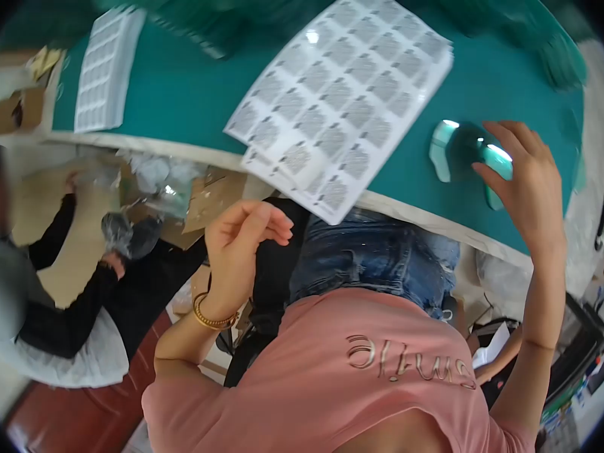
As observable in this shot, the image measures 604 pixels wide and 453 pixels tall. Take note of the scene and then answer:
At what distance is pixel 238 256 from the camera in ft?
0.649

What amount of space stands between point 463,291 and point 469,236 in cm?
143.3

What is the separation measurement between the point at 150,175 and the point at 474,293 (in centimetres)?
197.0

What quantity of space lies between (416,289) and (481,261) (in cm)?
86.7

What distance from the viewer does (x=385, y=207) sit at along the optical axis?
27.1 centimetres

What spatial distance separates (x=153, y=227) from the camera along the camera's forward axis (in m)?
0.633

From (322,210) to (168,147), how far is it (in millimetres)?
244

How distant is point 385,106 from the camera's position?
203 millimetres

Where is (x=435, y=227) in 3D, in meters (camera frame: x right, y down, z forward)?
(0.174, 0.001, 0.269)

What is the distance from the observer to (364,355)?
0.556 ft

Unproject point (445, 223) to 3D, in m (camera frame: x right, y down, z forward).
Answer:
(0.188, -0.005, 0.263)

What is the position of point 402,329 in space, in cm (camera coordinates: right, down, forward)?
(9.4, 9.6, 18.7)

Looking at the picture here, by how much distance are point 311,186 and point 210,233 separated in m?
0.118

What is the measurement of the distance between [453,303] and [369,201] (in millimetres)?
373

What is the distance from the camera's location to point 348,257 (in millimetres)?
350

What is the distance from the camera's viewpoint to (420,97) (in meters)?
0.203

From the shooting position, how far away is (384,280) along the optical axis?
32.0cm

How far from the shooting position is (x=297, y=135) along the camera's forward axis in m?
0.238
